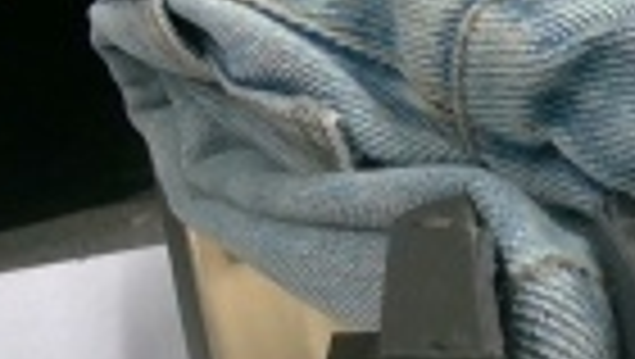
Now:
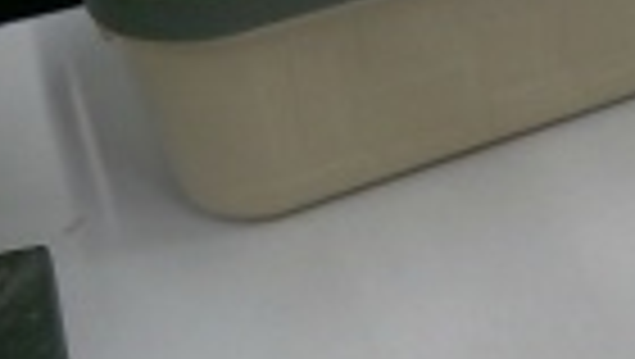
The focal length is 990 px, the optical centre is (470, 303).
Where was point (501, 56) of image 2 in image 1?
out of view
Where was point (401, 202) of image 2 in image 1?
out of view
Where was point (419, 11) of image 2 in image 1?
out of view
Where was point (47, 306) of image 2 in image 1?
on the gripper
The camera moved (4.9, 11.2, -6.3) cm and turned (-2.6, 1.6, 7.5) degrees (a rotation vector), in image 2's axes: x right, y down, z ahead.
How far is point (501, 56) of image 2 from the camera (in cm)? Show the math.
Same point in image 1: out of view, so can't triangulate
Estimated depth: about 32.1 cm
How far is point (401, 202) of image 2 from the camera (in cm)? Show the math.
Same point in image 1: out of view, so can't triangulate
Estimated depth: about 33.5 cm
